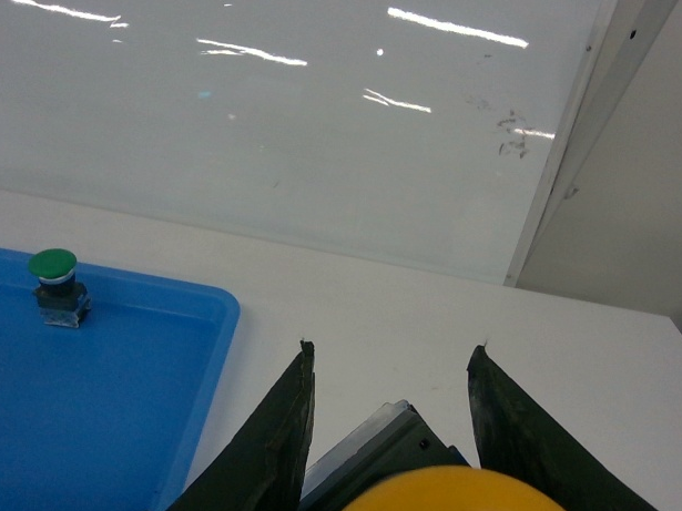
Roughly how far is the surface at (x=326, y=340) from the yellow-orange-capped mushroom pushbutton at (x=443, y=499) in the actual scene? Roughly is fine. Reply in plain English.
The distance from the surface at (x=326, y=340) to the yellow-orange-capped mushroom pushbutton at (x=443, y=499) is 45 centimeters.
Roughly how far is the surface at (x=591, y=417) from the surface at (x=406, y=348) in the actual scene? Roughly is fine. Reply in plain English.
The distance from the surface at (x=591, y=417) to the surface at (x=406, y=348) is 22 centimeters.
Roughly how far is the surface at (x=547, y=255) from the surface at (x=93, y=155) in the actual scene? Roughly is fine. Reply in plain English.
The distance from the surface at (x=547, y=255) to the surface at (x=93, y=155) is 67 centimeters.
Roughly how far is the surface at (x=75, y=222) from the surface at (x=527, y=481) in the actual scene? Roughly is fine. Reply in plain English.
The distance from the surface at (x=75, y=222) to the surface at (x=527, y=481) is 64 centimeters.
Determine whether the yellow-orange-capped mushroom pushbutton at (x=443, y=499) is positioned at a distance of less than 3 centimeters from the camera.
No
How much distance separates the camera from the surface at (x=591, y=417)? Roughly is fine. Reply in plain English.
The range from the camera to the surface at (x=591, y=417) is 49 centimeters.
